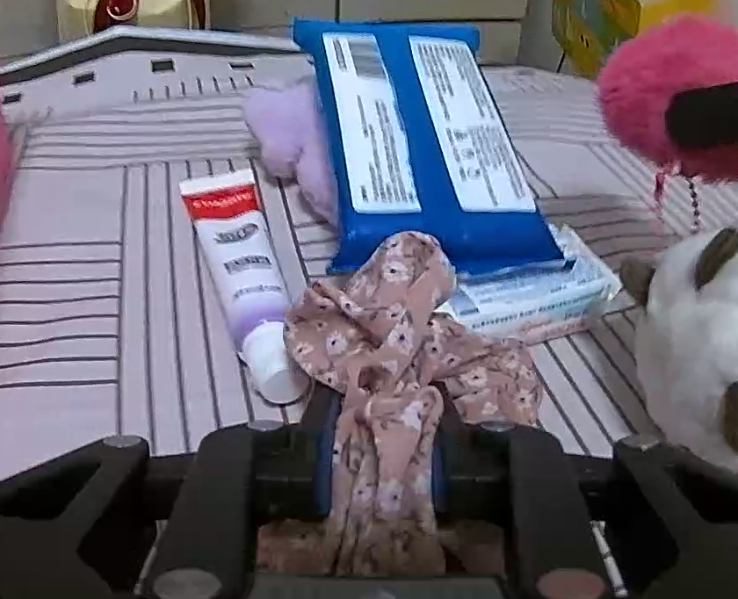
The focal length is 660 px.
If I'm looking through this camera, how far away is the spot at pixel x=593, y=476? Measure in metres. 0.100 m
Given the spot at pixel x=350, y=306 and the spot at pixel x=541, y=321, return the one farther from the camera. The spot at pixel x=541, y=321
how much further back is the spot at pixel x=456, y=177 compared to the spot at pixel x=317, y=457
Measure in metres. 0.121 m
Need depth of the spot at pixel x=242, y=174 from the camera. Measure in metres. 0.286 m
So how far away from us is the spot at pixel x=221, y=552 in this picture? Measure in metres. 0.068 m
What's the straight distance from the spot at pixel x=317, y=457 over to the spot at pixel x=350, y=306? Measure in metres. 0.062 m
